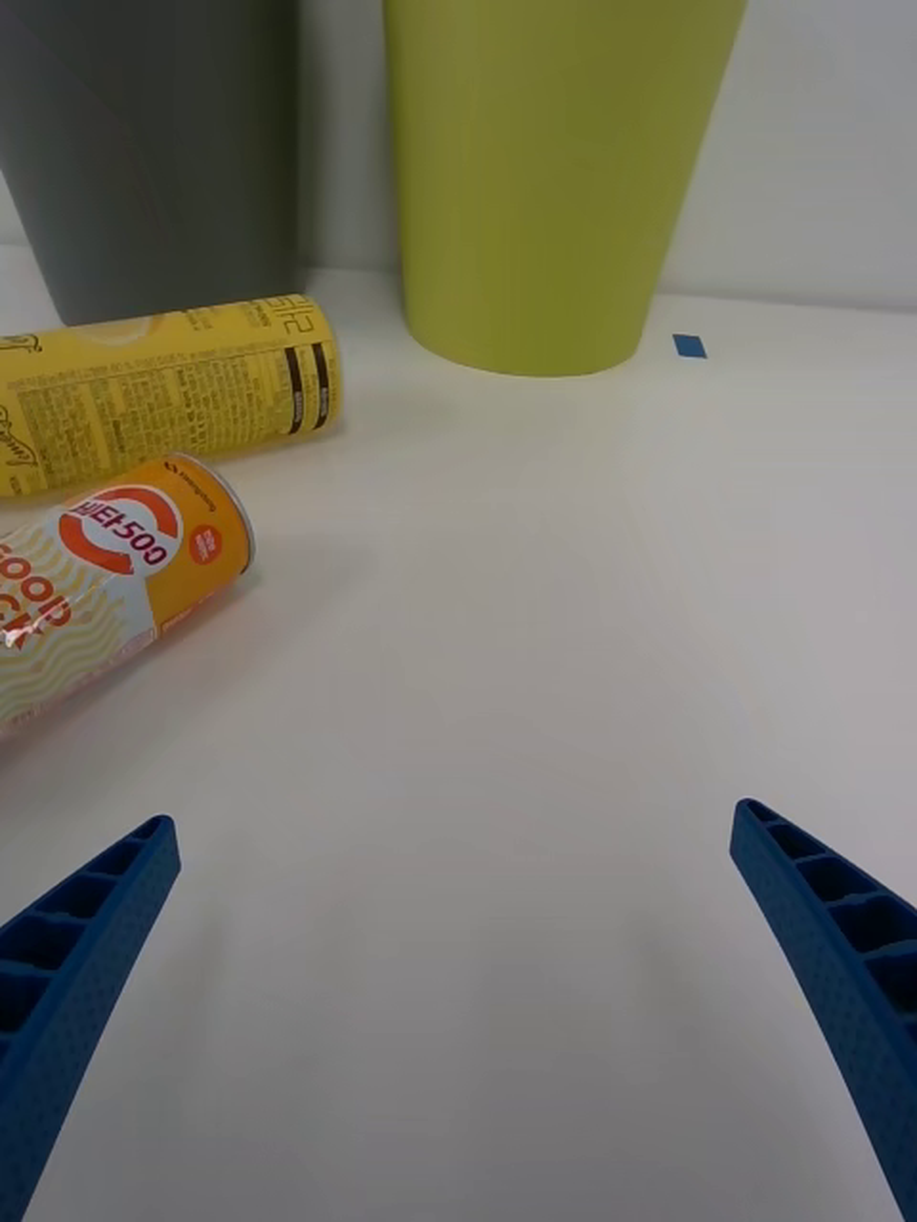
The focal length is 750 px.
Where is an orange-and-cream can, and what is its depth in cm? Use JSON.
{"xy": [86, 587], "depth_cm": 22.1}
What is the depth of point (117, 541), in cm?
23.1
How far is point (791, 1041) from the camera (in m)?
0.18
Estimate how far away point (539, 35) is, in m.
0.33
